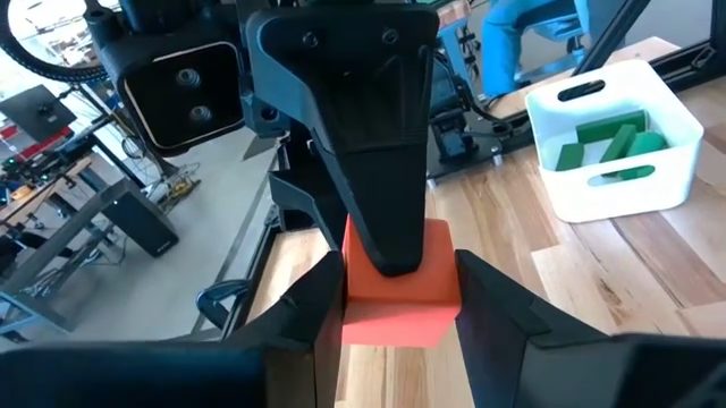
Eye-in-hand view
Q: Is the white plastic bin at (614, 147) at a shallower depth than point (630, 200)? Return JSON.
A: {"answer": false}
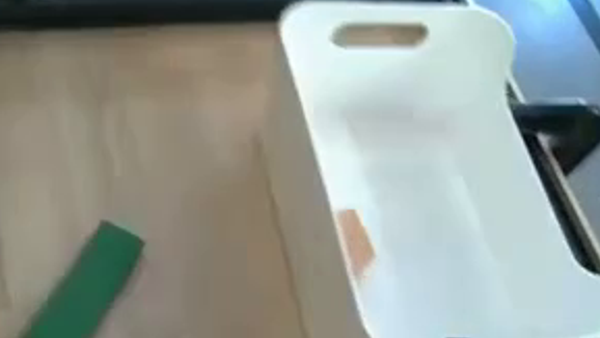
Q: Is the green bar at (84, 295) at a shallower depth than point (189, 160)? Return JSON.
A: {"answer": true}
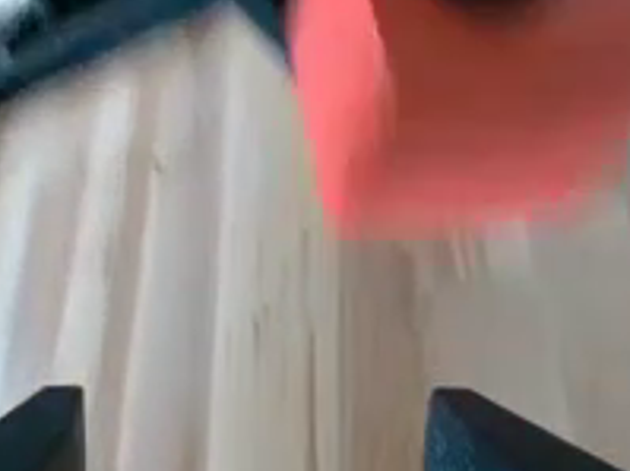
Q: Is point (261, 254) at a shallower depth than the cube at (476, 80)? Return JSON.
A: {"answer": false}
